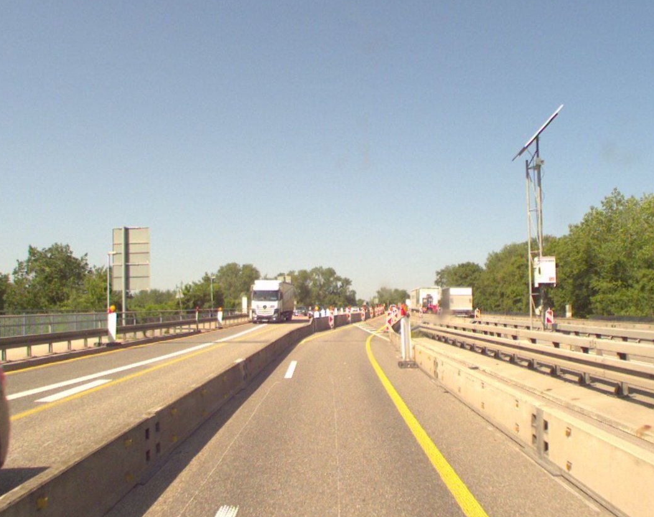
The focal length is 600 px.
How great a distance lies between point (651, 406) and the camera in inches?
313

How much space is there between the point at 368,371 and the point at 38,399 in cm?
934

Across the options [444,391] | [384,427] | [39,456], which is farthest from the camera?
[444,391]

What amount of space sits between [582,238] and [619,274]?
478cm

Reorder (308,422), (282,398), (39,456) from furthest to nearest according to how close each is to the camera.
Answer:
(282,398) → (308,422) → (39,456)

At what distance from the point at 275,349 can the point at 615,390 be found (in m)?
10.2

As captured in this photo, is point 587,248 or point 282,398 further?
point 587,248

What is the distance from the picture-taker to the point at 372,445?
648 centimetres

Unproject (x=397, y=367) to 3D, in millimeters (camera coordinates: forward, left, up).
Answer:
(14396, -1717, -2600)

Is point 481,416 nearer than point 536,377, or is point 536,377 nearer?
point 481,416

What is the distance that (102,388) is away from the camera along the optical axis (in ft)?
37.0

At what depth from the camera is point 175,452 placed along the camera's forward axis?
618 cm

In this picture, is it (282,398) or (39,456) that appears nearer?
(39,456)

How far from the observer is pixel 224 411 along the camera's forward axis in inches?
337

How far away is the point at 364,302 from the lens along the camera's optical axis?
6382 cm

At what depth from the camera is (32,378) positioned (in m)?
5.02

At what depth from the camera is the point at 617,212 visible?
5744 cm

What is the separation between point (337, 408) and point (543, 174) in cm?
1125

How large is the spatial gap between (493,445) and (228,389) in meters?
4.65

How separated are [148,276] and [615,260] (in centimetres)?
4106

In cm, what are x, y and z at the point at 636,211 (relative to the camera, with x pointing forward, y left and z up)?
(5649, -2871, 422)

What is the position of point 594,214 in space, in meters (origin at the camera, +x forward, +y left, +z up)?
(59.83, -26.27, 4.17)

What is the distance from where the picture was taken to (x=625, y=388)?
357 inches
